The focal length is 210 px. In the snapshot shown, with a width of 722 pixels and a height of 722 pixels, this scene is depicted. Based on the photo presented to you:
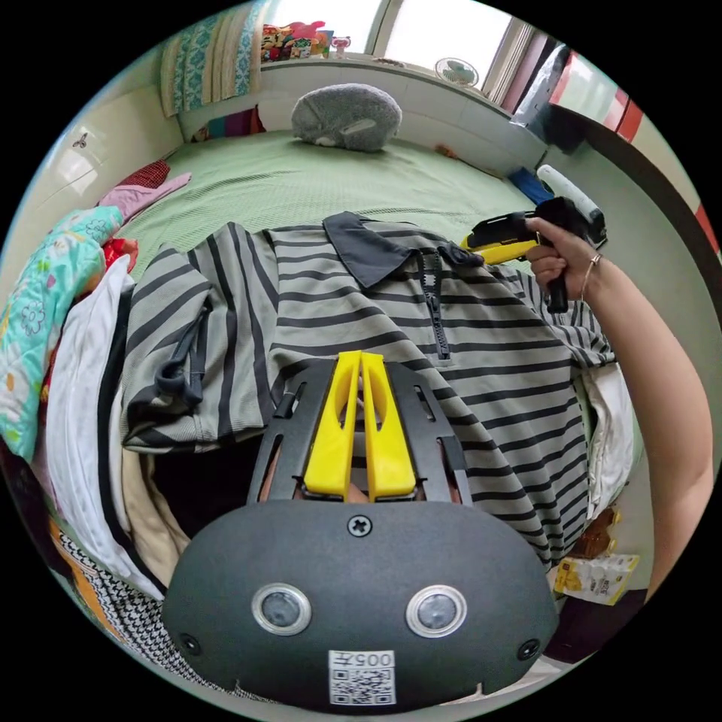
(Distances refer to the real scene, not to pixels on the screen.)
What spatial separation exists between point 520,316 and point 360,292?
0.866 ft

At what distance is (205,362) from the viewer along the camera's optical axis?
146 millimetres

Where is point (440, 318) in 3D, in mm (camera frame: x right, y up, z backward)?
(107, 66, -278)

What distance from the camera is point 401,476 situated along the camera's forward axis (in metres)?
0.065

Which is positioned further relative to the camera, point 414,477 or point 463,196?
point 463,196

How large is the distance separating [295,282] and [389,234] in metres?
0.177

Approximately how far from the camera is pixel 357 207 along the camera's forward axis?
14.20 inches

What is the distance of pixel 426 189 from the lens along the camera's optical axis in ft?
1.592

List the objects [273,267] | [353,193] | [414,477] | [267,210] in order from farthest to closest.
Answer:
[353,193] → [267,210] → [273,267] → [414,477]

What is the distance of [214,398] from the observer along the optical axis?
5.55 inches

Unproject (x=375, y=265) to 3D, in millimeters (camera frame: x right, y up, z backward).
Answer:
(17, 142, -280)

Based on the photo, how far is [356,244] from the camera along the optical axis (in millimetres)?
289

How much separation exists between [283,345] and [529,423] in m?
0.348

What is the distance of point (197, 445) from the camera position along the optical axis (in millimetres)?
114

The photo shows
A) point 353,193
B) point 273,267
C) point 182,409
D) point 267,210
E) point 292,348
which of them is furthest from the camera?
point 353,193

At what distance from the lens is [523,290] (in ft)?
1.100

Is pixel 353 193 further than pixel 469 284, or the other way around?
pixel 353 193

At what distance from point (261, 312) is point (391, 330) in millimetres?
152

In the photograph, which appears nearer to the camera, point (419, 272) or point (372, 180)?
point (419, 272)

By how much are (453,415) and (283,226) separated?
0.394m

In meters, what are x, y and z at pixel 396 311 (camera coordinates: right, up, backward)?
(0.044, 0.071, -0.268)

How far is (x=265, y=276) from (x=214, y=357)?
0.143 meters

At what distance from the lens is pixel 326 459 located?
0.227 ft
